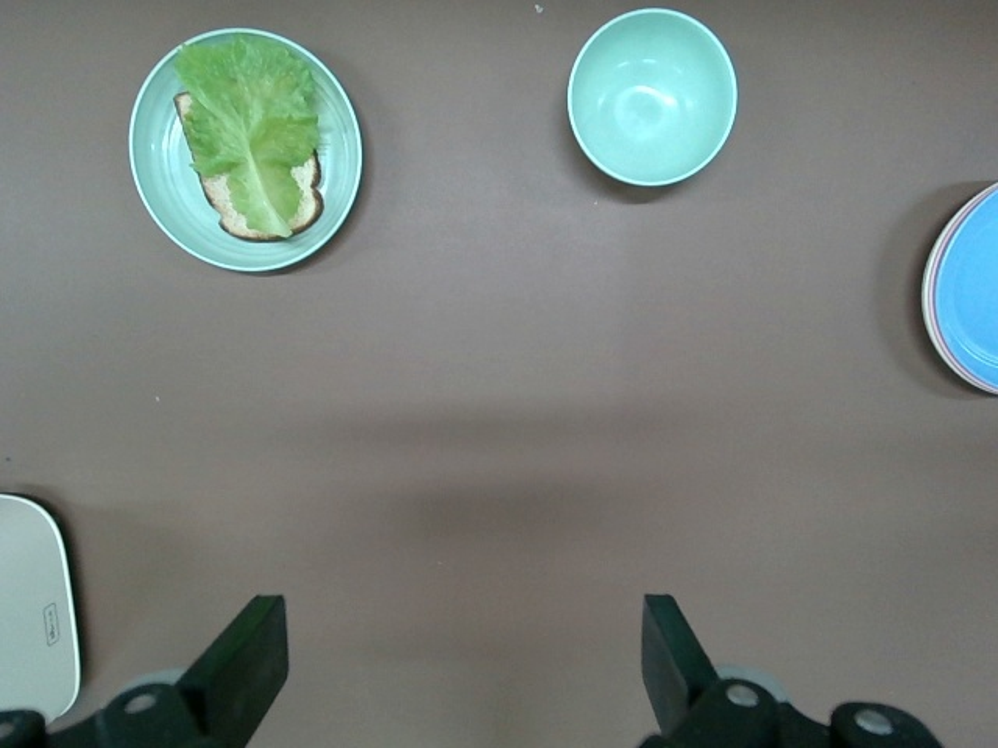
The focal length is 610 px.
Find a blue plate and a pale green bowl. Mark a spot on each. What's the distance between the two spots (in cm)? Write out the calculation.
Blue plate: at (964, 276), depth ≈ 53.2 cm
Pale green bowl: at (652, 86), depth ≈ 51.2 cm
Gap across the image ≈ 32.4 cm
Depth gap = 53.2 - 51.2 = 2.0 cm
Distance = sqrt(gap across the image^2 + depth gap^2) = sqrt(32.4^2 + 2.0^2) = 32.5 cm
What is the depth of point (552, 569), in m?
0.590
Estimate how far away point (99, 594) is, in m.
0.600
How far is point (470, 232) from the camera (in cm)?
54.5
